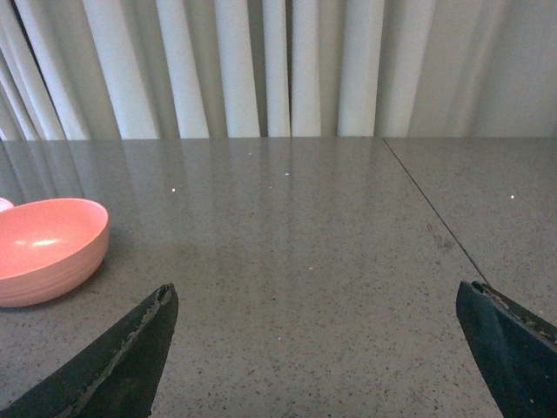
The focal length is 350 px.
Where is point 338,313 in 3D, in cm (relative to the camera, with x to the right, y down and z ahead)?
(5.3, 8.8, 30.6)

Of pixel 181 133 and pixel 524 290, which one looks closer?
pixel 524 290

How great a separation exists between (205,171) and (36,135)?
0.438 m

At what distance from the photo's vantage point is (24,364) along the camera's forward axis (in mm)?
265

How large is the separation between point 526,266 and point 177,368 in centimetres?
35.4

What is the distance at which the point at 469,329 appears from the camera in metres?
0.094

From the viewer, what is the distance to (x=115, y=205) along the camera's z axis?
18.95 inches

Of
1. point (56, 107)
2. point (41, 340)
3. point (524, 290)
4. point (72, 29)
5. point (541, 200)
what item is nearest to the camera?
point (41, 340)

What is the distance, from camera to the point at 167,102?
2.323 ft

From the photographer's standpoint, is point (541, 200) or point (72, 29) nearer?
point (541, 200)

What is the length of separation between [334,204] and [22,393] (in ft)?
1.226

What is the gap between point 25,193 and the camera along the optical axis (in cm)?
52.1

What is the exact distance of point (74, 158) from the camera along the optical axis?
2.080ft

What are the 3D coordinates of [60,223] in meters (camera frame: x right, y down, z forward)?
(-0.242, 0.011, 0.381)

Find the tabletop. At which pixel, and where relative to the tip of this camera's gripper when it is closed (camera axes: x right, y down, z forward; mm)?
(432, 218), offset (188, -16, 342)

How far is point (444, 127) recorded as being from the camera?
2.416 ft

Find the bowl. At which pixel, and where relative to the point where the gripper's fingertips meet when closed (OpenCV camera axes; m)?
(43,247), offset (-0.263, 0.015, 0.272)

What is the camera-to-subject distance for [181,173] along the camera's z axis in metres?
0.571

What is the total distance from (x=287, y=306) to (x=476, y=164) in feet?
1.523
